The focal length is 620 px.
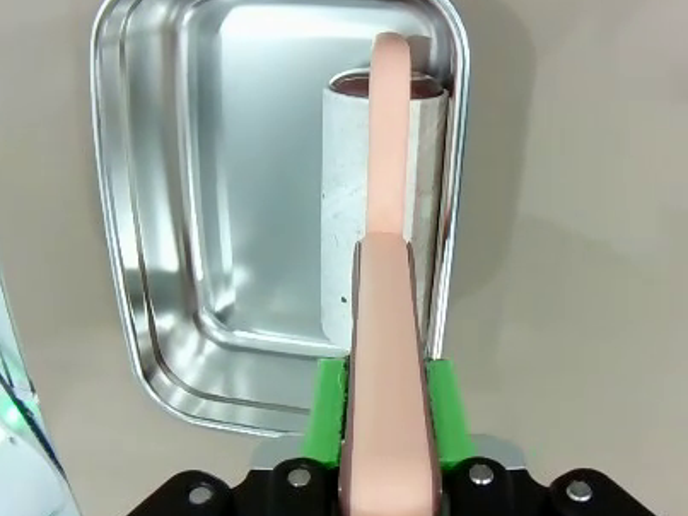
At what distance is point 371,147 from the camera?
17.8 cm

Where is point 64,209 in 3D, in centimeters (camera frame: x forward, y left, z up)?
(29.3, 14.3, 2.4)

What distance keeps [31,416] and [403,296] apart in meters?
0.57

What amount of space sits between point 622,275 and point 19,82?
298mm

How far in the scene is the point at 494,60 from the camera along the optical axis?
227mm

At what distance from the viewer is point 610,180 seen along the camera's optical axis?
9.36 inches

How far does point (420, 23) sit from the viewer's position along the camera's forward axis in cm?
22.2

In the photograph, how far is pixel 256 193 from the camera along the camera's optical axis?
269mm

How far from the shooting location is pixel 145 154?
23.7 centimetres

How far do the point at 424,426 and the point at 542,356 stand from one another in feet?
0.61

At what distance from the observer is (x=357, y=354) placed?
0.14 m

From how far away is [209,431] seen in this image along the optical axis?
0.34 meters

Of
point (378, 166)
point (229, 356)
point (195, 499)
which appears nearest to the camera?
point (195, 499)

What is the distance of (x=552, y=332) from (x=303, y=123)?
146mm

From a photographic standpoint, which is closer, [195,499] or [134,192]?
[195,499]

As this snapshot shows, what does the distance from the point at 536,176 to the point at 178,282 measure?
0.17m

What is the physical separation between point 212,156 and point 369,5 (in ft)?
0.31

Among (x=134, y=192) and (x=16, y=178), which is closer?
(x=134, y=192)

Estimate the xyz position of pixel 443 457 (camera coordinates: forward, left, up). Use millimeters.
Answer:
(114, -19, -38)

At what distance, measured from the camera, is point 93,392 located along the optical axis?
13.59 inches

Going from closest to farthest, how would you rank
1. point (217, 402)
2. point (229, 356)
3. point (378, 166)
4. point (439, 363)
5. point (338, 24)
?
point (439, 363), point (378, 166), point (338, 24), point (217, 402), point (229, 356)

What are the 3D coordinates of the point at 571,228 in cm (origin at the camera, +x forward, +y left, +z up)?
(25.0, -9.6, 1.3)
